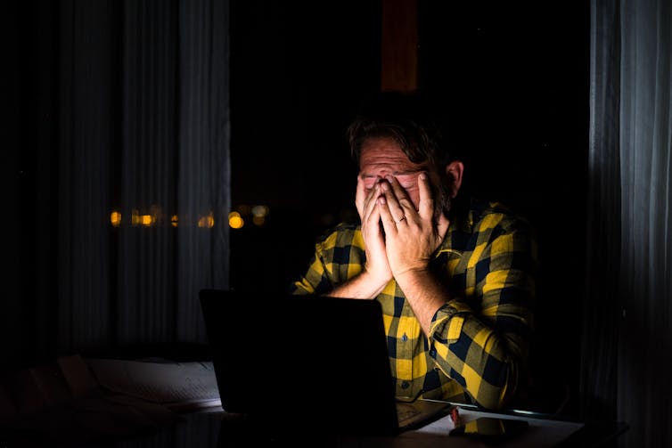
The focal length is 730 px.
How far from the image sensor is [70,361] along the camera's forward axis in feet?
4.76

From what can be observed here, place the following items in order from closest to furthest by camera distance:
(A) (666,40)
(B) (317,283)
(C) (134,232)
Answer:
1. (A) (666,40)
2. (B) (317,283)
3. (C) (134,232)

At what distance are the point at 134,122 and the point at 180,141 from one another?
0.20 m

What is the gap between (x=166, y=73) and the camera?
2469 mm

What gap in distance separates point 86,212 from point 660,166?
162 cm

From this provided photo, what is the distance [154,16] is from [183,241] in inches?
30.1

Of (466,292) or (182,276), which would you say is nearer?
(466,292)

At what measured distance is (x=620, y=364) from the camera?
1.81 metres

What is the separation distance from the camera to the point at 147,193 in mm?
2430

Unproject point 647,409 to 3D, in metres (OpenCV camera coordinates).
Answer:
(0.75, 0.45, 1.77)

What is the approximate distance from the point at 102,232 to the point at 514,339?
137cm

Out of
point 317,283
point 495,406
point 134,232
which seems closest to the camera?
point 495,406

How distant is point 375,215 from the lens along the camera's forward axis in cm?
176

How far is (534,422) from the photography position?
117 centimetres

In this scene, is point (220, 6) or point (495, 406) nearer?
point (495, 406)

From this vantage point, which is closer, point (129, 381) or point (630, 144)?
point (129, 381)

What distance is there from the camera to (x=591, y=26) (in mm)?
1867

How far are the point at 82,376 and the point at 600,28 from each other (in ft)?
4.79

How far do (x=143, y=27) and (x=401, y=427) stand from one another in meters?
1.76

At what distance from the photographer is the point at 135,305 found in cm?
240

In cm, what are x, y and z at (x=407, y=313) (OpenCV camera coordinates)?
(18, 22, 178)

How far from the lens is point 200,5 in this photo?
2533mm

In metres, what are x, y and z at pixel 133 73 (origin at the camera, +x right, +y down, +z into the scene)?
(-0.66, -0.49, 2.36)
